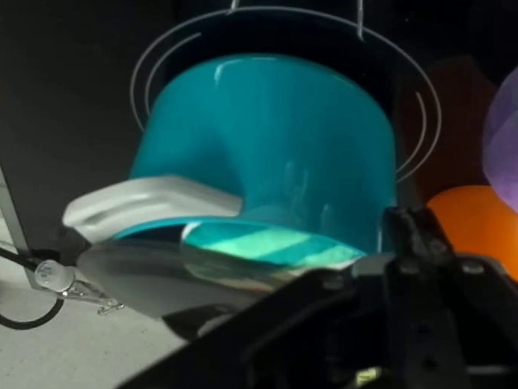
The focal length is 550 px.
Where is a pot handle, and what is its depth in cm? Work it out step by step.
Position in the image: (153, 202)
Endpoints: (62, 221), (223, 191)
Size in pixels = sqrt((223 - 62)**2 + (221 - 191)**2) = 164 px
True size ~ 5.2 cm
Distance = focal length * true size / size in pixels = 550 * 5.2 / 164 = 17.4 cm
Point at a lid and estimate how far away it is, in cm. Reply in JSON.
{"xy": [146, 273], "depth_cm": 18.4}
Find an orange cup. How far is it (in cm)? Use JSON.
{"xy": [486, 228], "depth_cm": 26.0}
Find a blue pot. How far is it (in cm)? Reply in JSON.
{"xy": [265, 136], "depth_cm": 18.4}
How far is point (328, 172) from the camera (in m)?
0.184
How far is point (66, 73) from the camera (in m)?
0.237
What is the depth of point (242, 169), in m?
0.175
